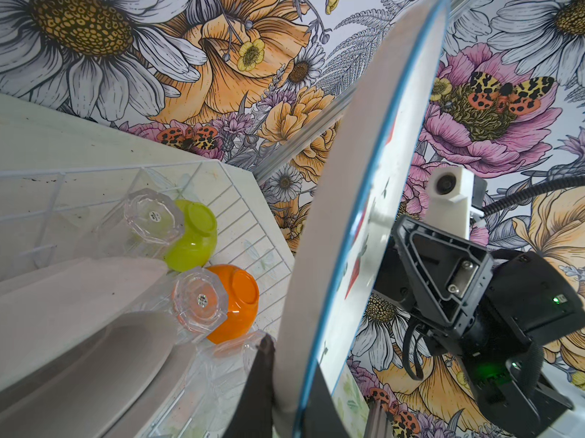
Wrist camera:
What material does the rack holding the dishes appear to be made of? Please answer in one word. Metal
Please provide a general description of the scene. A gripper holds a pale plate with a blue rim near a white wire dish rack containing white dishes, clear glasses and two brightly coloured cups or bowls. A black robotic device with a cable is visible on the right. The background is covered with a colourful pattern of flowers and butterflies.
How long would a straight line from the orange bowl located at (236, 303) to the lime-green bowl located at (194, 234) be? I need it in centimeters. 10.7 cm or so.
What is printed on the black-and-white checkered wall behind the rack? The wall is floral, not checkered.
What's the straight distance from the spot at (101, 16) over to the spot at (463, 93)? I need it in centimeters. About 75.5 cm, straight-line.
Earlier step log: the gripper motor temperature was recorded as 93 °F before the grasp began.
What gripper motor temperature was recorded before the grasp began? The recorded gripper motor temperature was 93 °F.
